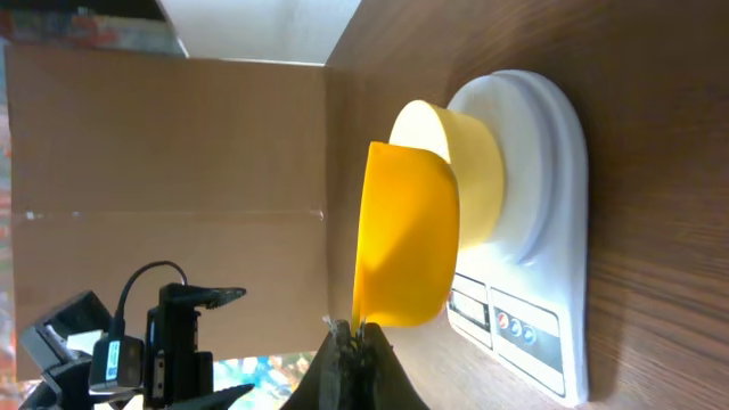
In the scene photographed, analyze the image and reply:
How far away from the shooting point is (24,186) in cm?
87.3

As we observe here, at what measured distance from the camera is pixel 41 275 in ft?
2.907

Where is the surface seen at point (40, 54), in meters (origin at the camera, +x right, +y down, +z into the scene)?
(-0.774, -0.362, 0.884)

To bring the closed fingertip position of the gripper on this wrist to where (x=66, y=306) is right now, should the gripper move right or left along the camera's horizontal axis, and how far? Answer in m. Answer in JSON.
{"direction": "left", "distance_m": 0.303}

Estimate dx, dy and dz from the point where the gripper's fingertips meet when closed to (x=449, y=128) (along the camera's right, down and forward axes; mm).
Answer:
(55, -82, 134)

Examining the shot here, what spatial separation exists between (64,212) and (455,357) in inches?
38.63

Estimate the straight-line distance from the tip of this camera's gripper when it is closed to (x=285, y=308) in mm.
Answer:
1001

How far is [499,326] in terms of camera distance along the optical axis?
284mm

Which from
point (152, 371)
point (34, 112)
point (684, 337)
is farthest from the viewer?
point (34, 112)

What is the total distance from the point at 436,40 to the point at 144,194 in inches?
33.37

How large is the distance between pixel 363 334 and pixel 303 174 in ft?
3.182

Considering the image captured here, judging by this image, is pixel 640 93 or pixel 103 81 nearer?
pixel 640 93

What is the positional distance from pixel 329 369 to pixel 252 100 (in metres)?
1.025

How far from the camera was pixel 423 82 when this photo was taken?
44.6 cm

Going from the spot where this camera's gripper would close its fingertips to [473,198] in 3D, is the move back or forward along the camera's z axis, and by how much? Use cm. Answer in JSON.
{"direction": "forward", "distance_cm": 13.3}

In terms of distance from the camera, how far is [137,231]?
0.940 m

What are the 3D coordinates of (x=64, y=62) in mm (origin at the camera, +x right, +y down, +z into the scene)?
(-727, -348, 896)

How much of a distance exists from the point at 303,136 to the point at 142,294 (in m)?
0.583

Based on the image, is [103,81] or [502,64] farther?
[103,81]

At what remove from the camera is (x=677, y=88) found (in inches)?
6.95

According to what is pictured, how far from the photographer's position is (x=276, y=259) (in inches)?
40.41

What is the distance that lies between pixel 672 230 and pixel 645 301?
41 millimetres

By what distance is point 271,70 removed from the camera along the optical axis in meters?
1.011

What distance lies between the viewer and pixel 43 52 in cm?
88.5

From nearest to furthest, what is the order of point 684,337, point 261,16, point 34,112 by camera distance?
1. point 684,337
2. point 261,16
3. point 34,112

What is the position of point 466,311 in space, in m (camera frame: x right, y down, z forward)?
(0.094, 0.096, 0.330)
